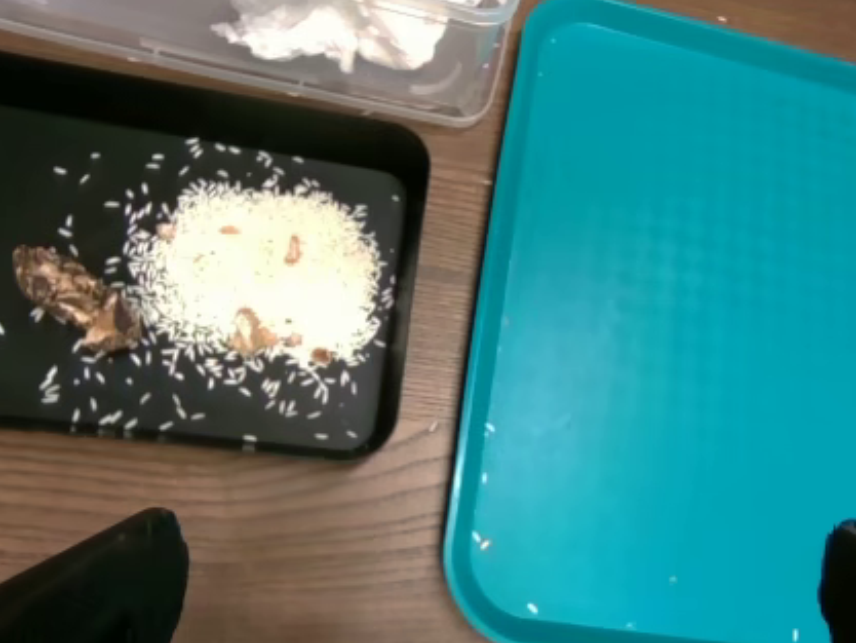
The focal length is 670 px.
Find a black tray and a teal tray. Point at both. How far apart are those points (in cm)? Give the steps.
Black tray: at (33, 111), depth ≈ 36.4 cm
Teal tray: at (703, 383), depth ≈ 40.4 cm
Difference in the image plane ≈ 41.0 cm
Depth difference = 40.4 - 36.4 = 4.0 cm
Straight-line distance = sqrt(difference in the image plane^2 + depth difference^2) = sqrt(41.0^2 + 4.0^2) = 41.2 cm
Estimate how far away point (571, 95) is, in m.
0.45
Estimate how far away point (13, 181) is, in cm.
35.3
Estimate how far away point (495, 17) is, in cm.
32.6
